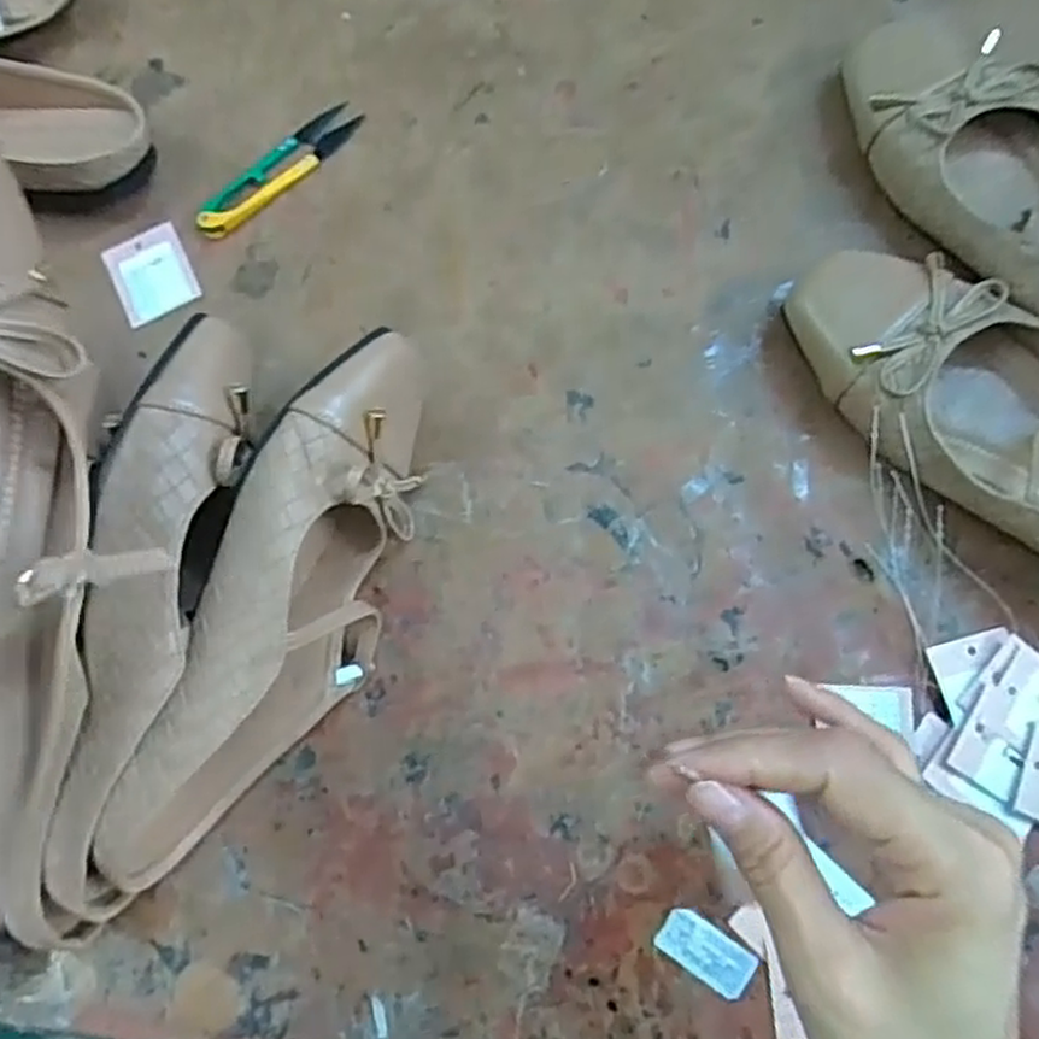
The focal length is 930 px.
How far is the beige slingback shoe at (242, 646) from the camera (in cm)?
39.3
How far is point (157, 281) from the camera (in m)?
0.484
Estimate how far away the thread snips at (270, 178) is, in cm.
49.1
